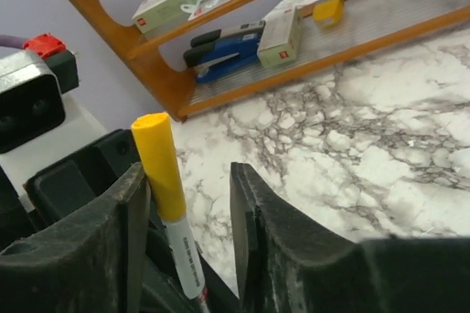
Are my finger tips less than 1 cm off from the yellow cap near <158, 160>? No.
